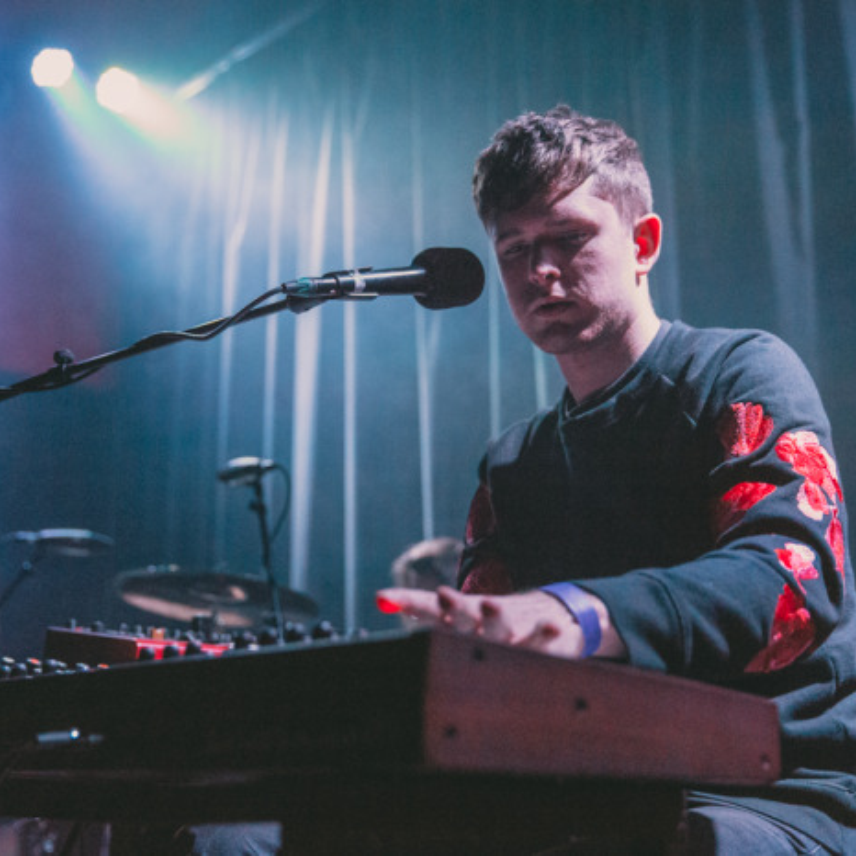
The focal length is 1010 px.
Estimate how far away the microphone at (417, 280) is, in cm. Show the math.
Opposite edges: (281, 285), (486, 285)
Actual span across the view: about 35.0 cm
Span in pixels = 486 - 281 = 205 px
Distance = focal length * actual span / span in pixels = 1010 * 35.0 / 205 = 172.4 cm
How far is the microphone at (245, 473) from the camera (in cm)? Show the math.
Opposite edges: (216, 472), (280, 468)
Actual span across the view: about 27.1 cm
Span in pixels = sqrt((280 - 216)^2 + (472 - 468)^2) = 64 px
Distance = focal length * actual span / span in pixels = 1010 * 27.1 / 64 = 427.7 cm
